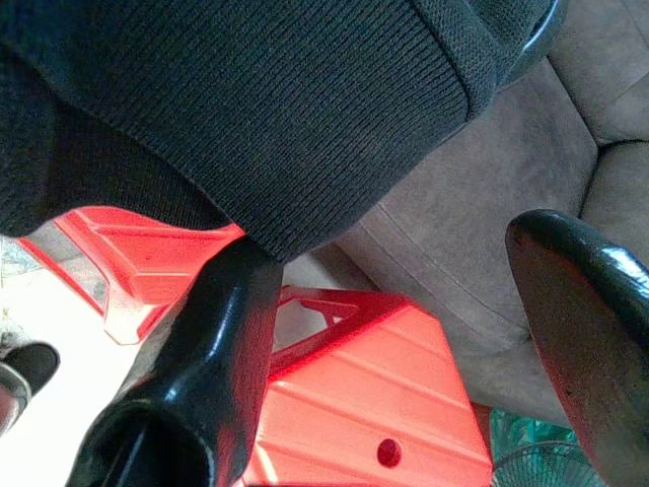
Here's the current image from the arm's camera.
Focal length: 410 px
Distance from camera: which is greater, the spot at pixel <260, 386> or the spot at pixel <354, 406>?
the spot at pixel <354, 406>
How much distance separates the camera from the spot at pixel <355, 37>, in metres?
0.078 metres
Checking: how far is the spot at pixel <73, 140> from my camera right now, in metres?
0.080 metres
depth from camera for the spot at pixel <228, 326>
(in metres)
0.065 metres
